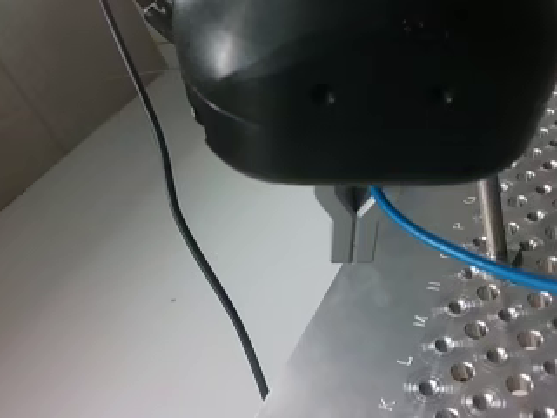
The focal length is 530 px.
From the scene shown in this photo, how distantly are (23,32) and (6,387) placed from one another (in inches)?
59.61

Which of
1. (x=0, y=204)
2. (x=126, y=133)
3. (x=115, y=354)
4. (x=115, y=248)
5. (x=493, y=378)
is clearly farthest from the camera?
(x=126, y=133)

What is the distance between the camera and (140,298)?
1458mm

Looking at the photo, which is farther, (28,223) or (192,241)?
(28,223)

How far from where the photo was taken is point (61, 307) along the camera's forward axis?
1.557 metres

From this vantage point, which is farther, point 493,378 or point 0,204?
point 0,204

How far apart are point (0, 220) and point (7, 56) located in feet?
2.165

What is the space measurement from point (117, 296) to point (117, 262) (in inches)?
6.53

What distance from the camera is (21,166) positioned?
2.326m

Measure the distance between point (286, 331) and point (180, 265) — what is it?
0.471m

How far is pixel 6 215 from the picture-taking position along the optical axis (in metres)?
2.209

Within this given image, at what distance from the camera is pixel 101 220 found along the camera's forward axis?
1.878m

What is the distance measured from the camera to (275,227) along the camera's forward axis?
1.465m

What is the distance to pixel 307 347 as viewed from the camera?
228mm

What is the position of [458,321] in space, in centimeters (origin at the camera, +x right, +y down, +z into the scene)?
(7.3, 4.6, 21.0)

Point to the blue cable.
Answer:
(462, 253)

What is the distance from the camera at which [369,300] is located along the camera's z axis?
9.30 inches

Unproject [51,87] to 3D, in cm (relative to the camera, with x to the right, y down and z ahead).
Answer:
(-98.1, -52.3, 239.3)

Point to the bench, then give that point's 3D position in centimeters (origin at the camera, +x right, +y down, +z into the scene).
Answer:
(549, 347), at (9.9, 5.1, 18.7)
